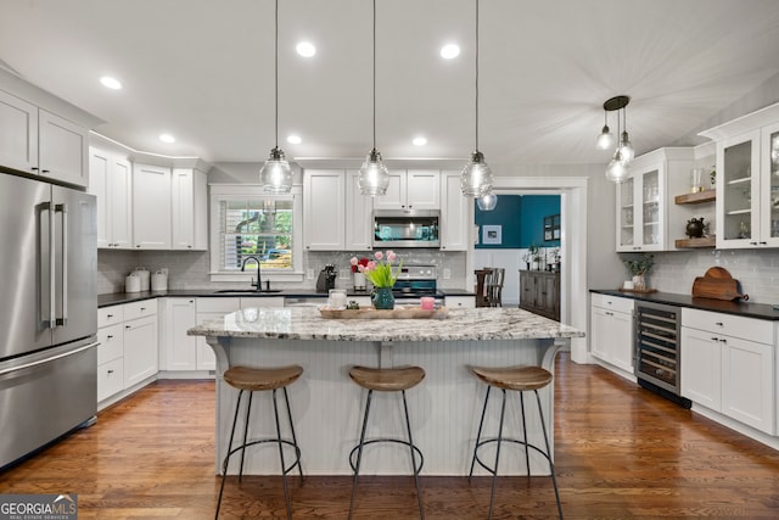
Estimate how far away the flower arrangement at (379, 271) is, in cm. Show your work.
Edges: (350, 266), (403, 266)
True span ~ 36.7 cm
Apparent span = 403 - 350 = 53 px
Focal length ~ 390 px
Distance from the camera = focal length * true span / apparent span = 390 * 36.7 / 53 = 270.1 cm
